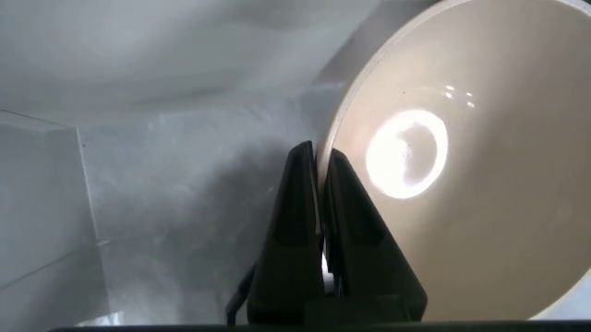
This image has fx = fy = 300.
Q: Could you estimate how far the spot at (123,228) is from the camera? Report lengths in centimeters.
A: 56.7 centimeters
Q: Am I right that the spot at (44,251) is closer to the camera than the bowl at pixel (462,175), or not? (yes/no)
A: no
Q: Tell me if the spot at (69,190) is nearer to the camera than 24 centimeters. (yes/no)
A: no
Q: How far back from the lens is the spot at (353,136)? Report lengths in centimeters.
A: 15.2 centimeters
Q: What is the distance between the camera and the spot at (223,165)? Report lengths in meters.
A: 0.611 meters
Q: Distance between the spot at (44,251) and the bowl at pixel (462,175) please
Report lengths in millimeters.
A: 537 millimeters
